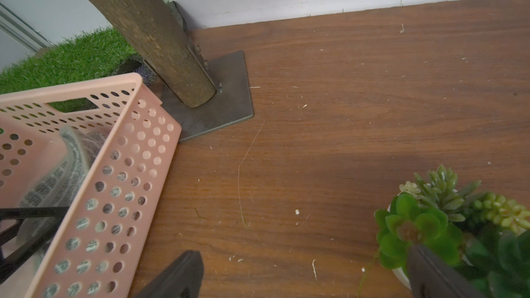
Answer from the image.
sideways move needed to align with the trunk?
left 6.5 in

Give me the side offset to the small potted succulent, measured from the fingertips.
right 3.8 in

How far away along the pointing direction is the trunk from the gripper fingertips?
7.4 in

